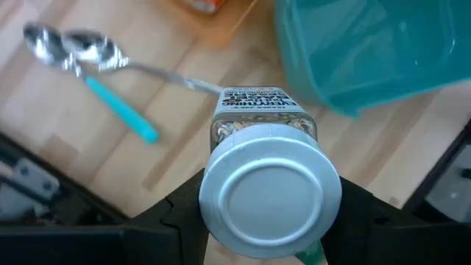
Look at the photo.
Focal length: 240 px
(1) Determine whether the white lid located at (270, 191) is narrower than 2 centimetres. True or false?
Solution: False
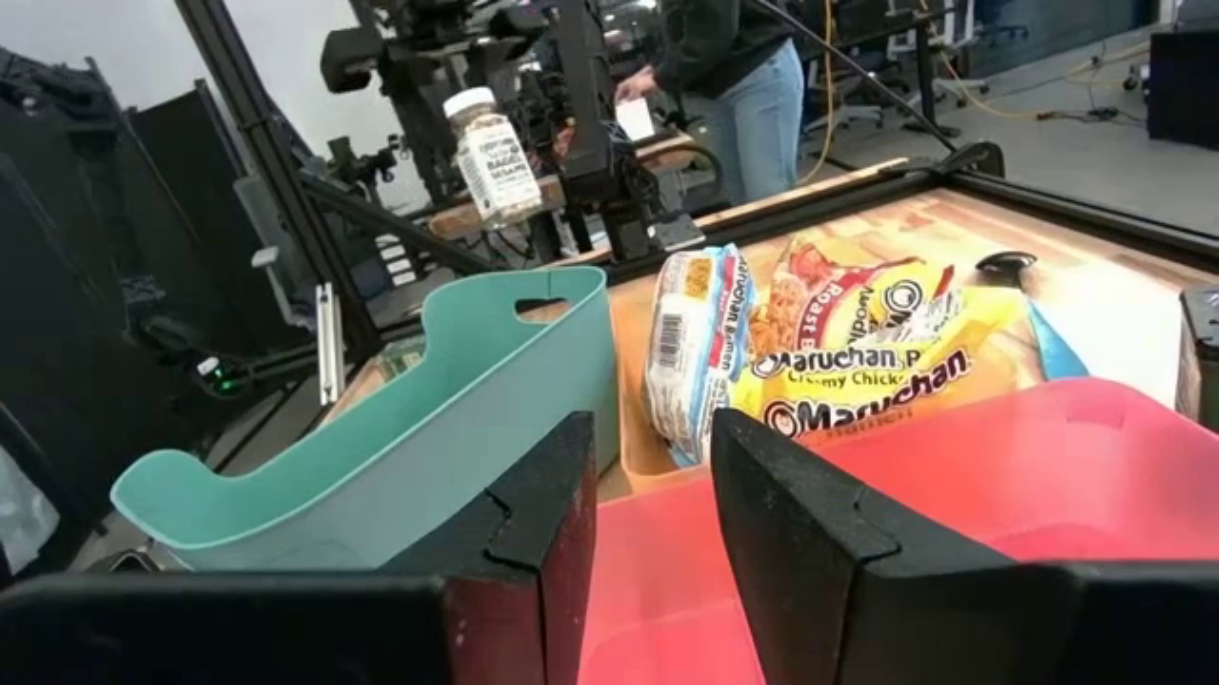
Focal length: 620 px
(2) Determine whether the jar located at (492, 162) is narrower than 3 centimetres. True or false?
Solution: False
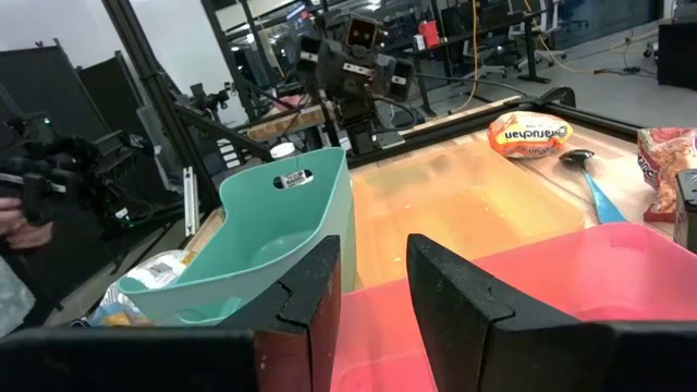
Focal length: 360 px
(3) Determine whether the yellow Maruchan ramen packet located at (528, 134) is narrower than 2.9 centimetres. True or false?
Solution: False
